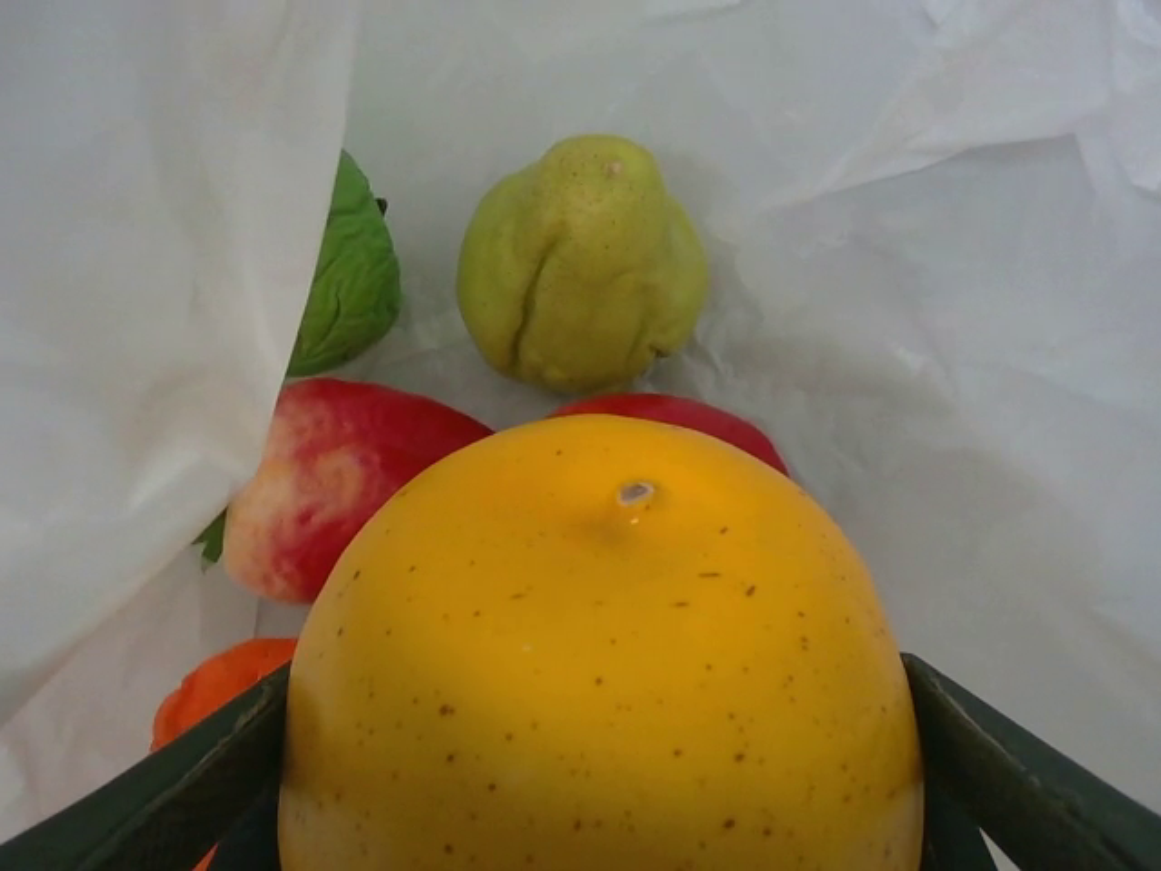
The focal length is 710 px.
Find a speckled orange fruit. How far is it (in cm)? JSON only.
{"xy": [599, 672], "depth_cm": 6.4}
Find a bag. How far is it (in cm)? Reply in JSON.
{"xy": [944, 218], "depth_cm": 22.8}
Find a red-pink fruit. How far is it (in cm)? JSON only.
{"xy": [336, 481], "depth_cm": 16.8}
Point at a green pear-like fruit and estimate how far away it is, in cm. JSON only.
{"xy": [581, 264], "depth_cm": 17.6}
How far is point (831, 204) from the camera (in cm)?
23.7
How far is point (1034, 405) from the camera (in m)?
0.198
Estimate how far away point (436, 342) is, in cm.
23.5
